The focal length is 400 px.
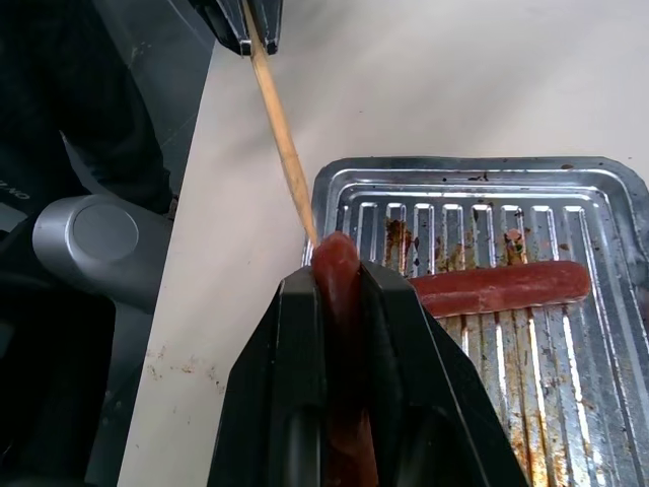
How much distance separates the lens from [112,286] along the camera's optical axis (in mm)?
351

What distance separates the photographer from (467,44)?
0.241m

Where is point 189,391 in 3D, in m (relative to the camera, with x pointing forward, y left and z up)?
(0.168, 0.055, -0.063)

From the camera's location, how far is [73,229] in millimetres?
327

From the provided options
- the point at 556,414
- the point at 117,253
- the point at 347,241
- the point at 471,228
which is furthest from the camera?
the point at 117,253

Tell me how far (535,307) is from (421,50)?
0.552ft

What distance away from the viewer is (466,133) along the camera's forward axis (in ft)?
0.686

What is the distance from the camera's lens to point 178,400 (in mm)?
167

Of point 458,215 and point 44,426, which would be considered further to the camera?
point 44,426

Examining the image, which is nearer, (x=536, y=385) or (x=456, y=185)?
(x=536, y=385)

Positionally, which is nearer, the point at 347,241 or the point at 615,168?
the point at 347,241

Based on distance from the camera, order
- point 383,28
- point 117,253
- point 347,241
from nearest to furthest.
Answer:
1. point 347,241
2. point 383,28
3. point 117,253

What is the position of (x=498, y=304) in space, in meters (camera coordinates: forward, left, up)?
(0.154, -0.069, -0.024)

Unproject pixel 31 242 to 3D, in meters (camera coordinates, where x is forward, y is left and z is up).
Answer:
(0.331, 0.240, 0.000)

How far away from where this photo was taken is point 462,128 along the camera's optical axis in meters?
0.211

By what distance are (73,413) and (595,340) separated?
14.29 inches

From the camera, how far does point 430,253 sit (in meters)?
0.178

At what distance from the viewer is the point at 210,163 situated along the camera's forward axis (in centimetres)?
22.5

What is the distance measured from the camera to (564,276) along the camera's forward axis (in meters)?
0.150

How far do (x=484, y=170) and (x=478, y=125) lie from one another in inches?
1.59

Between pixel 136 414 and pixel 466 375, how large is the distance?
0.152 metres

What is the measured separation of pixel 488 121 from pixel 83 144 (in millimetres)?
812
